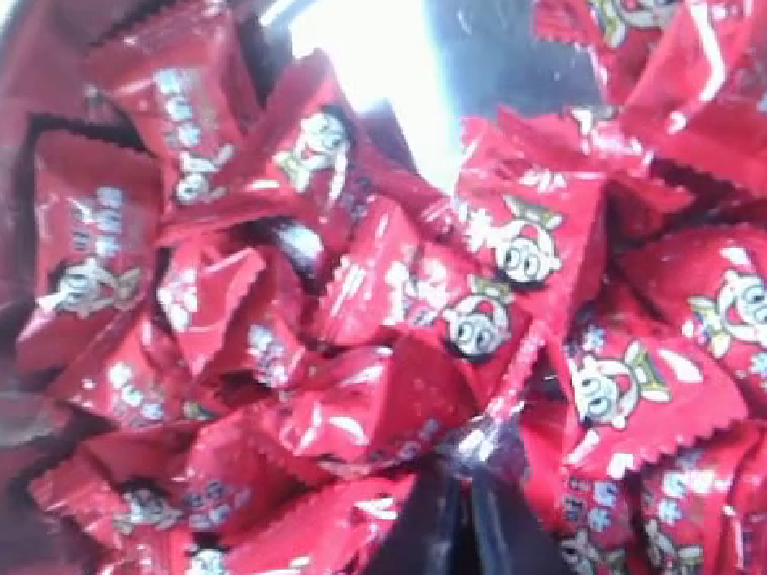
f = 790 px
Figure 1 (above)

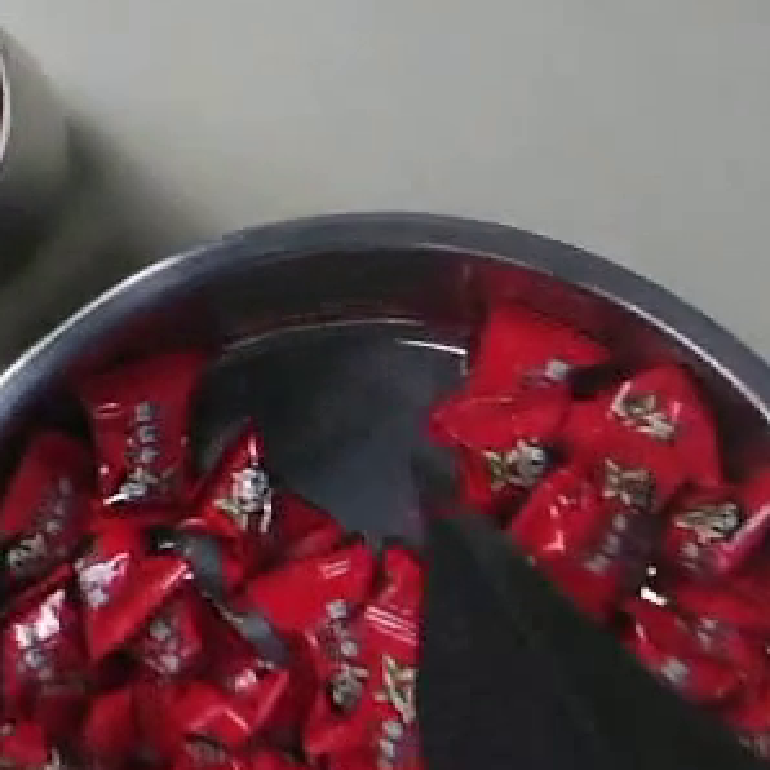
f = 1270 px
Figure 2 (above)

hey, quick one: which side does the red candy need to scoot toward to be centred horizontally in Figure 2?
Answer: Right
